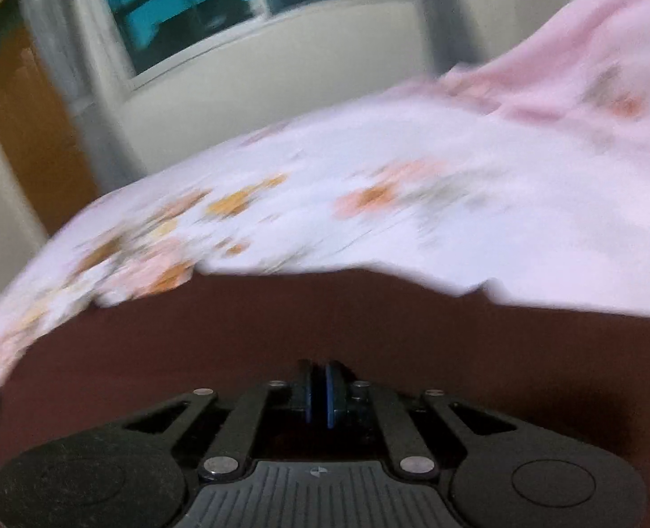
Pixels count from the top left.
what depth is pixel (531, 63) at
~16 inches
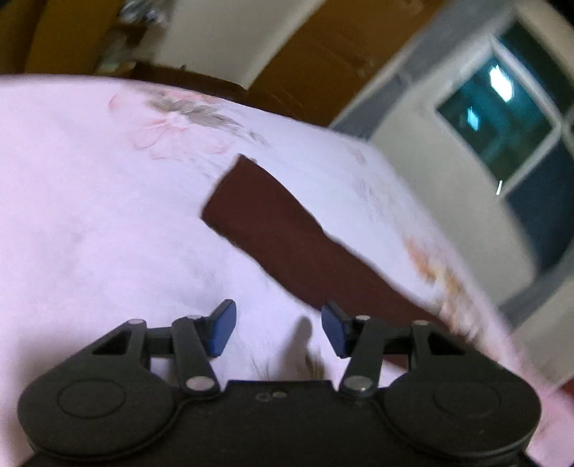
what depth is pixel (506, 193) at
~55 inches
